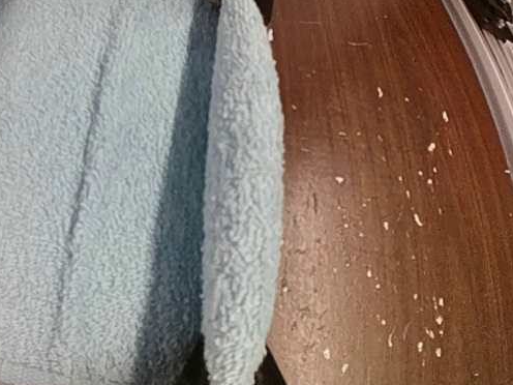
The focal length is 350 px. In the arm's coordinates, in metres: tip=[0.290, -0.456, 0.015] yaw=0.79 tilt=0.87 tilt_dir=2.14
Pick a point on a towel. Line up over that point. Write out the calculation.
Towel: at (85, 155)
Where the gripper would land: (229, 352)
Error right in the image ≈ -0.047 m
Error up in the image ≈ 0.055 m
Image right, in the arm's axes = (cos(yaw), sin(yaw)) = (cos(0.79), sin(0.79)) = (0.704, 0.710)
Image up, in the arm's axes = (-sin(yaw), cos(yaw)) = (-0.710, 0.704)
Move = error right × image right + error up × image up = -0.047 × (0.704, 0.710) + 0.055 × (-0.710, 0.704) = (-0.072, 0.005) m
Target = tip + move = (0.290, -0.456) + (-0.072, 0.005) = (0.218, -0.451) m
Distance to move = √((-0.072)² + 0.005²) = 0.072 m
Already lined up (within 0.02 m)? 0.072 ≥ 0.02, so no
